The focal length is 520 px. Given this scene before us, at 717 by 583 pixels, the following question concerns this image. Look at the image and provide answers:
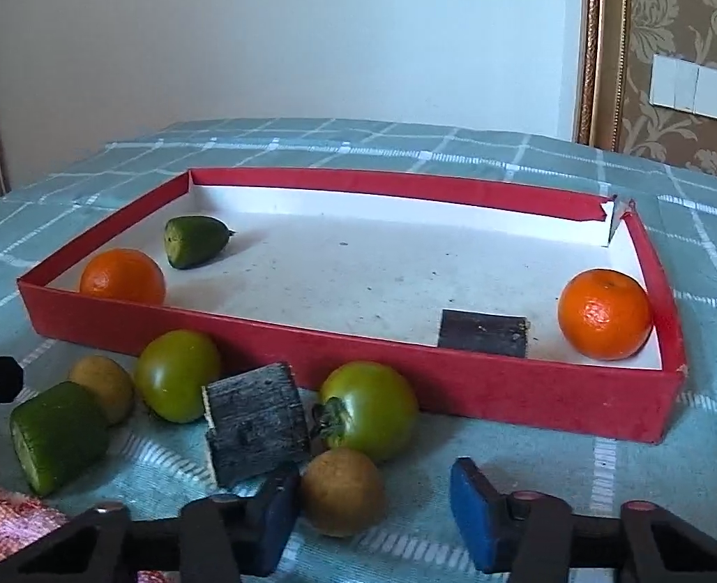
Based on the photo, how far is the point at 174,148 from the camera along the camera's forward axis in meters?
0.624

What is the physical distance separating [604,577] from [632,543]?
7.5 cm

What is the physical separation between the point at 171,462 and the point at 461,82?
851mm

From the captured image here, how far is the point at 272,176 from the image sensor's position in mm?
375

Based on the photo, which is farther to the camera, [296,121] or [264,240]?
[296,121]

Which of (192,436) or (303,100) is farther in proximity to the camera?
(303,100)

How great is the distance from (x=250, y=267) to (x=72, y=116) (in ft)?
3.084

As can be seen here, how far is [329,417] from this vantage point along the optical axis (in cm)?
16.3

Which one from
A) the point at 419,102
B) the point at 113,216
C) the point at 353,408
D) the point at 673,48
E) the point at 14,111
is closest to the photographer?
the point at 353,408

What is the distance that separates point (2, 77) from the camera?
3.022 feet

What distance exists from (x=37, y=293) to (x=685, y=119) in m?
0.936

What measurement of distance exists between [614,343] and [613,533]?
0.144 m

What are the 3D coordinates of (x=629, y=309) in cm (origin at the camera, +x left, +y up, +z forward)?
(-11.6, -0.5, 20.4)

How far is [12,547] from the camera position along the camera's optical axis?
0.390 ft

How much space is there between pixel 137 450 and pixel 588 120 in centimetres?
82.3

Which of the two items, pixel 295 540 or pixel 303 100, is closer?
pixel 295 540

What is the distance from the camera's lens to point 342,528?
0.447 feet

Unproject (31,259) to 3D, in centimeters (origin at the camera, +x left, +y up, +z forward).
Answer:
(25.7, 3.2, 35.4)

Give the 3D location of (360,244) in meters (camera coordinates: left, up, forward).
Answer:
(-0.001, 0.030, 0.326)

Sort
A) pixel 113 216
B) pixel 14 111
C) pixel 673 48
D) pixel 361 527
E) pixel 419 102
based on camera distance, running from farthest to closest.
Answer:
pixel 14 111, pixel 419 102, pixel 673 48, pixel 113 216, pixel 361 527

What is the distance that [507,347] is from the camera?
17.8cm

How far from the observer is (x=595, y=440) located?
17.8 cm

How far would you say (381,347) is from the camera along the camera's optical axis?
180 mm
